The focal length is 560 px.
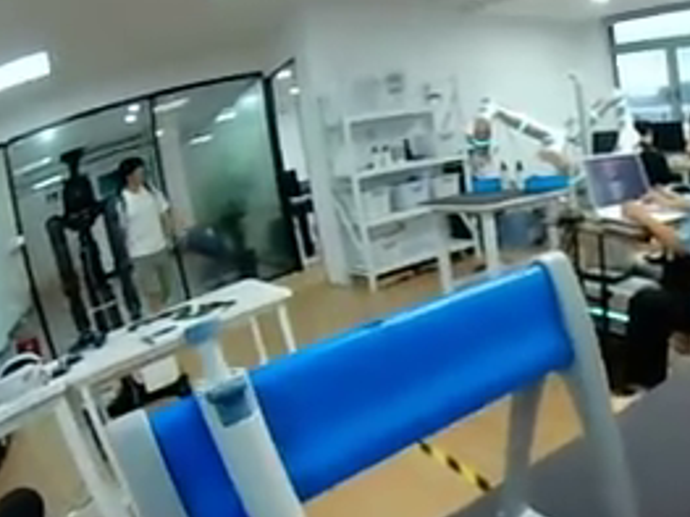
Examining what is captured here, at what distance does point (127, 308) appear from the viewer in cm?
295.9

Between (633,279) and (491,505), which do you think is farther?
(633,279)

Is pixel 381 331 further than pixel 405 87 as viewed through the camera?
No

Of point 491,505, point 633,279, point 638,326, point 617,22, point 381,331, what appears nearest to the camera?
point 381,331

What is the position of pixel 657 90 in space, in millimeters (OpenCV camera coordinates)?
(3121, -1970, 5128)

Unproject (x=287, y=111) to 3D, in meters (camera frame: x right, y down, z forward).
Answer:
(-0.696, -1.606, 5.978)

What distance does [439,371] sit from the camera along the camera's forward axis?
30.2 centimetres

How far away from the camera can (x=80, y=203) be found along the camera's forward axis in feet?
9.168

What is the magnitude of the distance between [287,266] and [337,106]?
206.1 cm

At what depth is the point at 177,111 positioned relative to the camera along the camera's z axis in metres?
5.596

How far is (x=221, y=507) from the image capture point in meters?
0.241

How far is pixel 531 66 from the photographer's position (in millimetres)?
5360

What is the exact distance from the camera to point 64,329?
5.185 m

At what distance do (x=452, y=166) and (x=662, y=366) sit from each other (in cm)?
356.8

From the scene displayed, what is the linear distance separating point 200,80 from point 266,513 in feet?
19.339

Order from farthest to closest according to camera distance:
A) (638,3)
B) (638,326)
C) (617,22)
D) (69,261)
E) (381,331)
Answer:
(617,22) → (638,3) → (69,261) → (638,326) → (381,331)

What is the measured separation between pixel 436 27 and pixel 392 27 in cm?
45.9

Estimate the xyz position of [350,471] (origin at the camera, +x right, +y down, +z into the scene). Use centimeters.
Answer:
(0.0, 10.7, 27.1)

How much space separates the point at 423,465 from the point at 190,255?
14.314 feet

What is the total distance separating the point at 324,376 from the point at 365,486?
1.776 m

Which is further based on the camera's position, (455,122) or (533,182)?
(455,122)

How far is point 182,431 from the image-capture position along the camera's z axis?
0.796ft

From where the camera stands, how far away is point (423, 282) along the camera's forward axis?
14.935 feet
